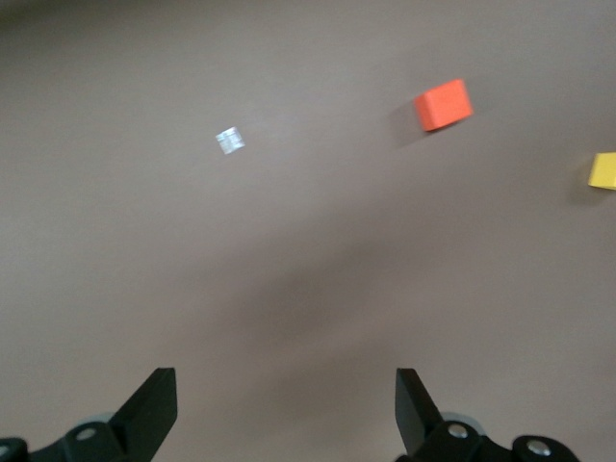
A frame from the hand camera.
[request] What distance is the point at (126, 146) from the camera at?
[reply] That's 50.9 cm.
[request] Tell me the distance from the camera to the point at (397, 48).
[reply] I'd say 50.9 cm.
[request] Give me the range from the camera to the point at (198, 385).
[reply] Roughly 58.2 cm.
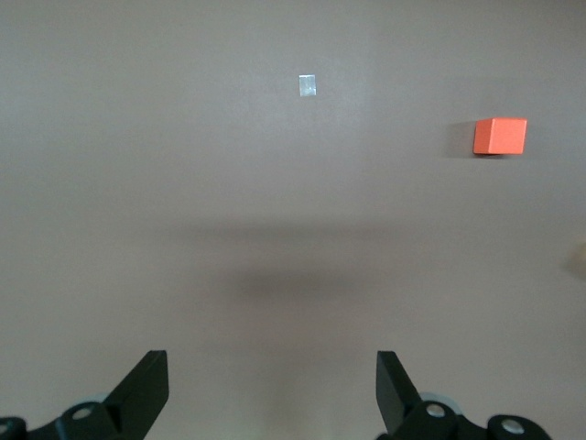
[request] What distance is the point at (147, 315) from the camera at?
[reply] That's 61.1 cm.
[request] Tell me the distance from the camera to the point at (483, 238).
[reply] I'd say 57.8 cm.
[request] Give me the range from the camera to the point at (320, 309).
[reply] Roughly 60.7 cm.
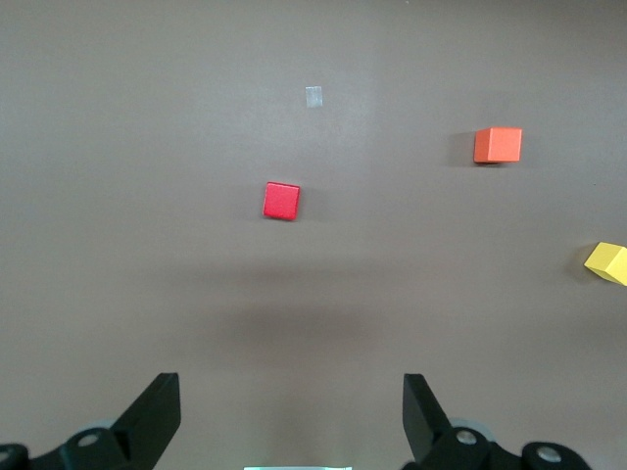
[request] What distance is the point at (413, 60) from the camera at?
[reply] That's 57.8 cm.
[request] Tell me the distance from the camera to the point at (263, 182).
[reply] I'd say 59.8 cm.
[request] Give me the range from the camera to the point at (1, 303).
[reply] Roughly 60.5 cm.
